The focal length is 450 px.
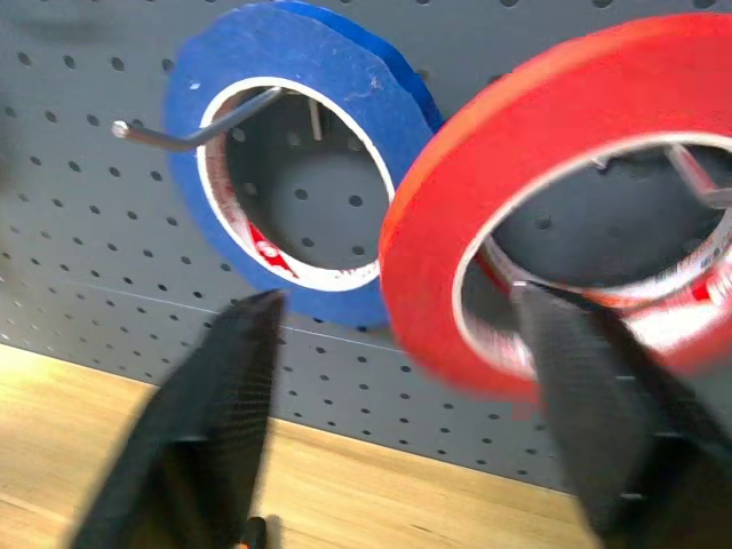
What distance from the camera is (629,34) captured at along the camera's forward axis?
0.280ft

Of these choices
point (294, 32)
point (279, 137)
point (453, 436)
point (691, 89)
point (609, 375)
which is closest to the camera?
point (609, 375)

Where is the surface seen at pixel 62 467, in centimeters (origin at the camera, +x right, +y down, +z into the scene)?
(-20.2, 13.1, 30.1)

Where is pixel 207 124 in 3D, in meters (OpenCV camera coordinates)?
(-0.052, -0.051, 0.152)

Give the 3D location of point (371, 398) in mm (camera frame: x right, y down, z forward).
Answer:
(7, 76, 275)

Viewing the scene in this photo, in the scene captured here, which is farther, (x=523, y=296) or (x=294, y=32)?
(x=294, y=32)

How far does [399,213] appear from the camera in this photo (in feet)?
0.365

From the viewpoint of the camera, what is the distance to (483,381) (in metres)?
0.152

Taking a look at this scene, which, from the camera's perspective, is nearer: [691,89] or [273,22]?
[691,89]

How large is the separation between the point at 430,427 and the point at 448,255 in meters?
0.187

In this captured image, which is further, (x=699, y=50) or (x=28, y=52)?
(x=28, y=52)

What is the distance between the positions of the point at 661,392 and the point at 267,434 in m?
0.066

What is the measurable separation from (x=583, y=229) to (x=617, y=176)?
0.022m

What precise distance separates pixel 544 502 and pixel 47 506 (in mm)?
311

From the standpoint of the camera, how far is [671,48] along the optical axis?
0.085m

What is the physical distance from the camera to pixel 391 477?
0.927 feet

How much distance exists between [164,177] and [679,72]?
195 millimetres

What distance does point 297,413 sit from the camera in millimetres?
307

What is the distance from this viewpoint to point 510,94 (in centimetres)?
9.2

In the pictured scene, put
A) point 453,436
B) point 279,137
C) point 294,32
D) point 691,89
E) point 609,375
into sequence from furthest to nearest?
point 453,436
point 279,137
point 294,32
point 691,89
point 609,375

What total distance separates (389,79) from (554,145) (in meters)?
0.051

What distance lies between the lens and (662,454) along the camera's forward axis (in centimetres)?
6.1

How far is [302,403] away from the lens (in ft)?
0.983
